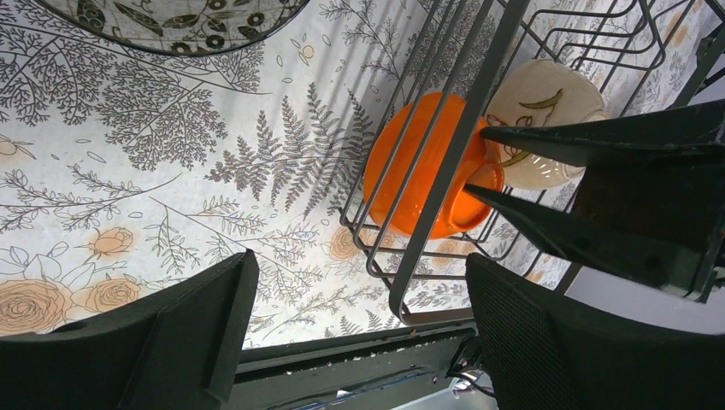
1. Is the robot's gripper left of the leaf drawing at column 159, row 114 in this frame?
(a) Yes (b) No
b
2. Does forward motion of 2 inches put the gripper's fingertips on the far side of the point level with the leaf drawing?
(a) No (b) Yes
a
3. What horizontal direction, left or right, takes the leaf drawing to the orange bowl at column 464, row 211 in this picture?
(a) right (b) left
a
